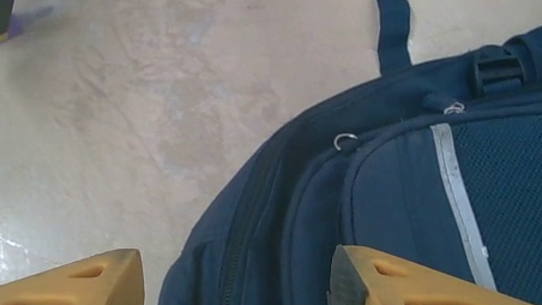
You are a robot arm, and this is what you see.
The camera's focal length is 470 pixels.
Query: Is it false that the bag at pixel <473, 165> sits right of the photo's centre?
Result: no
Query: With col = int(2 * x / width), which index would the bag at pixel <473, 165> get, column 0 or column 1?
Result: column 1
